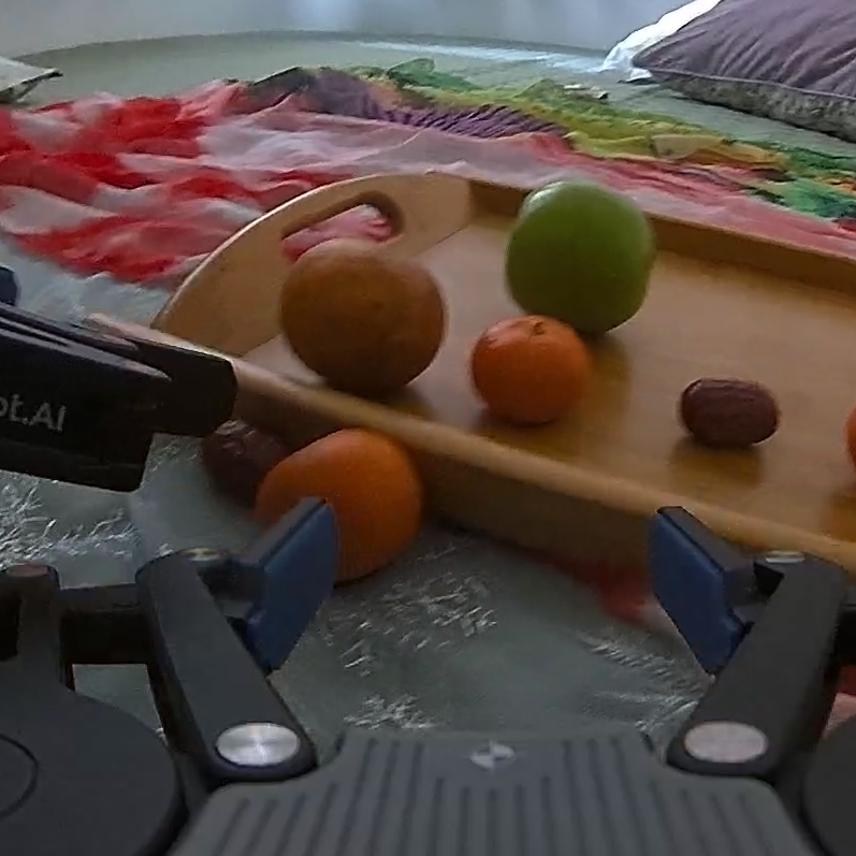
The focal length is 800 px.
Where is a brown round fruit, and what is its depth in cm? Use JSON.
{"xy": [364, 318], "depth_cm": 23.1}
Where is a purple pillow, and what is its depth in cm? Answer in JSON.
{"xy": [817, 46], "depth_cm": 96.7}
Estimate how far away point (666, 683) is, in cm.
15.8
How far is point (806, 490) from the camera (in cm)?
22.1
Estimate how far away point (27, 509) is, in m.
0.185
